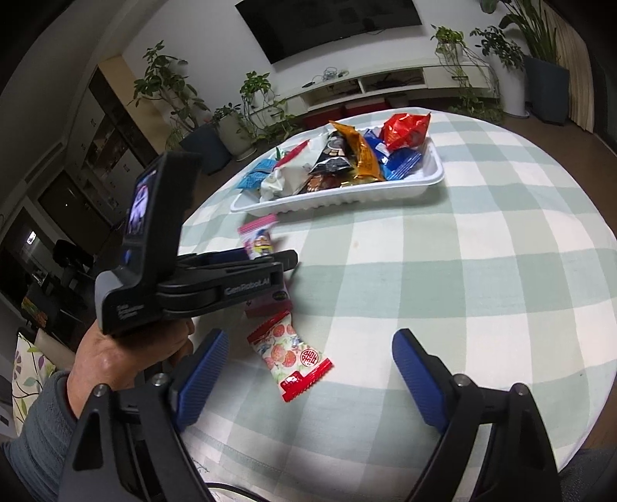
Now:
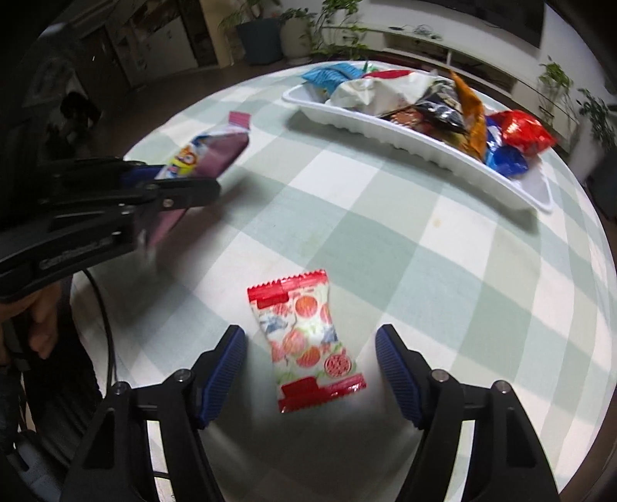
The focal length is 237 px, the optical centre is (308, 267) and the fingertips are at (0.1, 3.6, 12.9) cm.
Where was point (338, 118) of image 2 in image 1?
[271, 208]
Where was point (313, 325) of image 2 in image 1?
[284, 338]
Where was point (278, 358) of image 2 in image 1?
[271, 366]
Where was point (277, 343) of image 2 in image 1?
[268, 358]
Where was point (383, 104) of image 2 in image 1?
[295, 180]
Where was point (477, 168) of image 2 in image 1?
[370, 188]
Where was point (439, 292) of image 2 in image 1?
[368, 287]
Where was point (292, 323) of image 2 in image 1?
[273, 343]
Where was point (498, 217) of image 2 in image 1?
[404, 211]
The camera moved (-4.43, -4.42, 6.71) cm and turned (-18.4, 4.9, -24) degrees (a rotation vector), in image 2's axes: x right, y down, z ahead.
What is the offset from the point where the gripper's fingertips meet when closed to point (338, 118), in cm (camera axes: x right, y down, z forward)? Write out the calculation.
Same point in image 1: (271, 208)
Lens distortion: too large to triangulate
Depth ≈ 18.2 cm
Right of the camera ≈ 2.7 cm
Down from the camera ≈ -13.4 cm
Offset = (right, down, depth) − fingertips = (2.7, -13.4, 18.2) − (0.1, 3.6, 12.9) = (2.6, -17.0, 5.3) cm
Between the fingers? no
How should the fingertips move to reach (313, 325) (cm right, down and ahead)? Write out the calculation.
Same point in image 1: (284, 338)
Lens distortion: small
With the camera's turn undone = (284, 338) rotated by (18.4, -4.9, 24) degrees = (254, 243)
Disparity in y = 243 − 325 = -82 px
Pixels from centre = 243 − 267 = -24 px
Depth = (focal length × move down − pixels from centre × move ahead) / disparity = (237 × (-4.42) − (-24) × 6.71) / (-82) = (-1047.54 − (-161.04)) / (-82) = -886.5 / (-82) = 10.8 cm
Right of the camera = (x − centre x) × depth / focal length = (313 − 308) × 10.8 / 237 = 0.2 cm
Down from the camera = (y − centre y) × depth / focal length = (325 − 267) × 10.8 / 237 = 2.6 cm
Offset = (right, down, depth) − fingertips = (0.2, 2.6, 10.8) − (0.1, 3.6, 12.9) = (0.1, -1.0, -2.1) cm
Between the fingers? maybe
